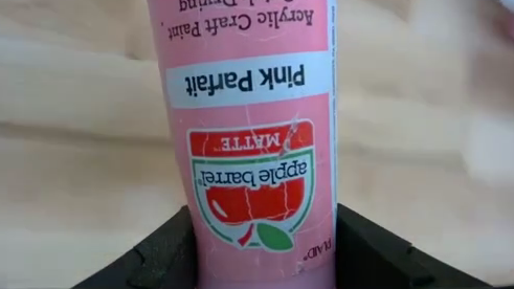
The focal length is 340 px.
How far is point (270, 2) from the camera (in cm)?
6.5
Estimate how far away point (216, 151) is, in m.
0.073
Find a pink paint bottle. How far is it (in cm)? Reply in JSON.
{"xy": [251, 125], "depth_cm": 7.0}
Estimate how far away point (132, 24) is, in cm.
16.0
